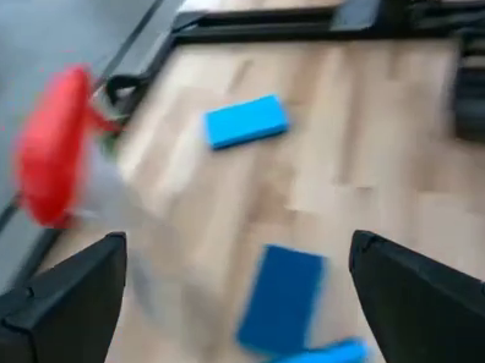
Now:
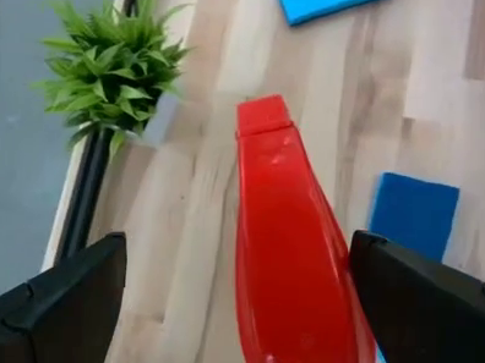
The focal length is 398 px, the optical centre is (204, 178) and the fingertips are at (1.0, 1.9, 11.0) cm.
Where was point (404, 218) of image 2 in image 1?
[280, 279]
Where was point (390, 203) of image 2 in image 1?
[270, 267]
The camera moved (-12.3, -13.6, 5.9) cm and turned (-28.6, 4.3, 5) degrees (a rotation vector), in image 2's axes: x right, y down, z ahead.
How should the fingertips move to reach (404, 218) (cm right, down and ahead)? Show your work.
Same point in image 1: (280, 279)
Lens distortion: small
With the camera's turn undone = (280, 279) rotated by (28.6, -4.3, -5) degrees = (249, 71)
Disparity in x = 249 - 404 = -155 px
Pixels from centre = 249 - 204 = 45 px
Depth = (focal length * move right - pixels from centre * move ahead) / disparity = (398 * (-12.3) - 45 * 5.9) / (-155) = (-4895.4 - 265.5) / (-155) = -5160.9 / (-155) = 33.3 cm
Right of the camera = (x - centre x) * depth / focal length = (404 - 204) * 33.3 / 398 = 16.7 cm
Down from the camera = (y - centre y) * depth / focal length = (218 - 178) * 33.3 / 398 = 3.3 cm
Offset = (right, down, depth) - fingertips = (16.7, 3.3, 33.3) - (1.0, 1.9, 11.0) = (15.7, 1.4, 22.3) cm
Between the fingers? no
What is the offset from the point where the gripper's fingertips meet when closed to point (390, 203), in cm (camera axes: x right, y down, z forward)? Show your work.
Same point in image 1: (270, 267)
Lens distortion: small
With the camera's turn undone = (270, 267) rotated by (28.6, -4.3, -5) degrees = (239, 59)
Disparity in x = 239 - 390 = -151 px
Pixels from centre = 239 - 204 = 35 px
Depth = (focal length * move right - pixels from centre * move ahead) / disparity = (398 * (-12.3) - 35 * 5.9) / (-151) = (-4895.4 - 206.5) / (-151) = -5101.9 / (-151) = 33.8 cm
Right of the camera = (x - centre x) * depth / focal length = (390 - 204) * 33.8 / 398 = 15.8 cm
Down from the camera = (y - centre y) * depth / focal length = (203 - 178) * 33.8 / 398 = 2.1 cm
Offset = (right, down, depth) - fingertips = (15.8, 2.1, 33.8) - (1.0, 1.9, 11.0) = (14.8, 0.2, 22.8) cm
Between the fingers? no
